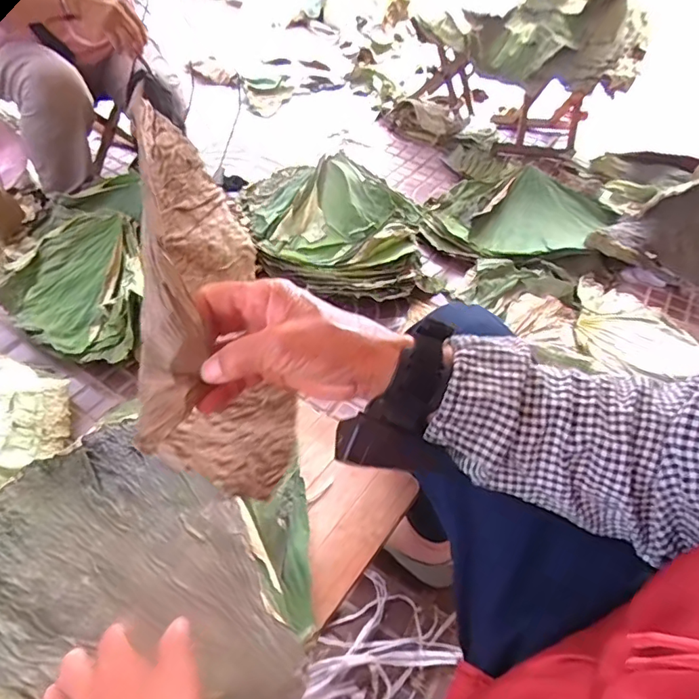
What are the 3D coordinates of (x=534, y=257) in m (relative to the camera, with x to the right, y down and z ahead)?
(0.467, -0.231, 1.270)

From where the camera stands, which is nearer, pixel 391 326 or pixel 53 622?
pixel 53 622

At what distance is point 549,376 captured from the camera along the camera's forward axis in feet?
1.08

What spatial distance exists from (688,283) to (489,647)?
49.96 inches

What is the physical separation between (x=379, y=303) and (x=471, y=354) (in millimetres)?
835

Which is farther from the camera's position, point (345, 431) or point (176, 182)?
point (176, 182)

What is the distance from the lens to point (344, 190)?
1.19 meters

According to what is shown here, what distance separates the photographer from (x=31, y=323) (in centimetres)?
100.9

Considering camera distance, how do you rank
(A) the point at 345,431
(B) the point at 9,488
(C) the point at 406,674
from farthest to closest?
(C) the point at 406,674 → (B) the point at 9,488 → (A) the point at 345,431

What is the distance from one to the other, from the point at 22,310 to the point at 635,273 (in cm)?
147.3

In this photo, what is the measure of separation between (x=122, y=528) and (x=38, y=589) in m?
0.08

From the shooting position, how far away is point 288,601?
47.6 cm

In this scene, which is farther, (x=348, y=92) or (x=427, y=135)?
(x=348, y=92)

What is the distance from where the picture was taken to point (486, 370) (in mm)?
316

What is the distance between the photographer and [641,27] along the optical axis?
1239 mm

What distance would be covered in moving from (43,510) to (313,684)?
411 mm

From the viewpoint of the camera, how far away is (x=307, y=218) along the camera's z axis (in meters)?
1.22

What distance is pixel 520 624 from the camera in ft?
1.25

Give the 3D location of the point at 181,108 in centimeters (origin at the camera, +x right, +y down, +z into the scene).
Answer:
(-38.5, -55.2, 115.1)

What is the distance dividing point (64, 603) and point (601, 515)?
1.494 ft

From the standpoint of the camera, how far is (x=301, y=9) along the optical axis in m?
2.29

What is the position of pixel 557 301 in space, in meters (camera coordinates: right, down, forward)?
(0.481, -0.112, 1.167)

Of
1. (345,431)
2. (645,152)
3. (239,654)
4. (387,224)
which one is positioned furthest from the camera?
(645,152)
